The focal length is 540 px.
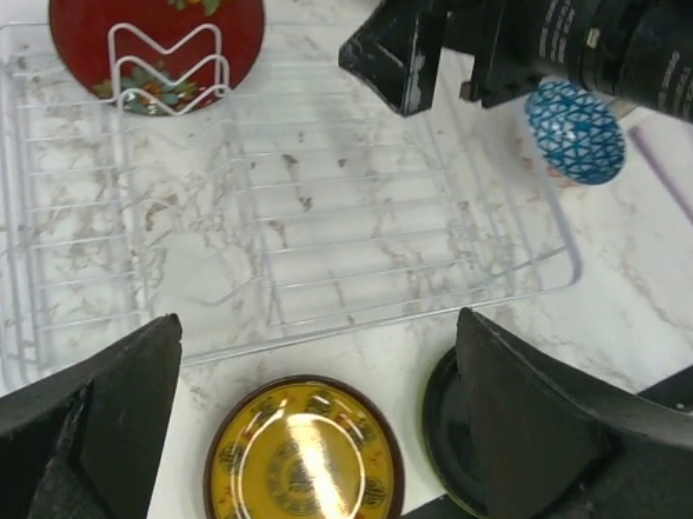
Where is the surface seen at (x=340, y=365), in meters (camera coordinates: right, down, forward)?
(-0.006, 0.087, 0.445)

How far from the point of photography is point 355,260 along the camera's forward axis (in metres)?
0.481

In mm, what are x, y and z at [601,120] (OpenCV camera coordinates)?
(265, -145, 571)

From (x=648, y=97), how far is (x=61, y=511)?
0.821ft

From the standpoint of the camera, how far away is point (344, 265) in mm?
476

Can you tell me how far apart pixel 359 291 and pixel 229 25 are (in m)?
0.243

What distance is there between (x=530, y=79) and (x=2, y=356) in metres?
0.384

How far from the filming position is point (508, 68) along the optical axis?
0.274 metres

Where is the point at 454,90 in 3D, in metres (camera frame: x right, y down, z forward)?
(0.116, -0.182, 0.586)

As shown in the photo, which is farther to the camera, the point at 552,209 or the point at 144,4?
the point at 552,209

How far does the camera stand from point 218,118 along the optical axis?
48.6 centimetres

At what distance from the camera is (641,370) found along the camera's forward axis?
540 mm

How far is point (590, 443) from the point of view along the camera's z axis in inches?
2.97

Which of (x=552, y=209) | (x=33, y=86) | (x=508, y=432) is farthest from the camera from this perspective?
(x=552, y=209)

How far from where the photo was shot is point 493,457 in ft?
0.387

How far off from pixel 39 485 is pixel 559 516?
78 millimetres

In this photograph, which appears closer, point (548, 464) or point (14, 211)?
point (548, 464)

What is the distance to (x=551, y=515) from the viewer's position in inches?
3.49

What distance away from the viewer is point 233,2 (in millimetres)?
413

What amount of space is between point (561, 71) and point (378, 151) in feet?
0.930

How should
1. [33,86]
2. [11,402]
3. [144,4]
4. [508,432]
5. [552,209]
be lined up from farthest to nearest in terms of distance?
[552,209] → [33,86] → [144,4] → [508,432] → [11,402]

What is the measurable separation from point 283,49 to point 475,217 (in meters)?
0.253

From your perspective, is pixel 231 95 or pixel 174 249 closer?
pixel 174 249
